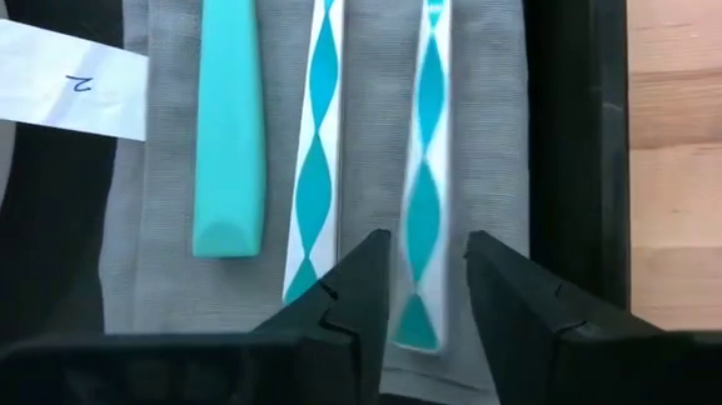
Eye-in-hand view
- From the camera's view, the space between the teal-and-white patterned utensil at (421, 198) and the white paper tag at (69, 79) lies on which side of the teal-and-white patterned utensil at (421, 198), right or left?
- left
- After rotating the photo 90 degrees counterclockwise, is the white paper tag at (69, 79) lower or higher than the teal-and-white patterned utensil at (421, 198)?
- lower
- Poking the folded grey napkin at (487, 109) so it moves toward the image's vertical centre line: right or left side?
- right
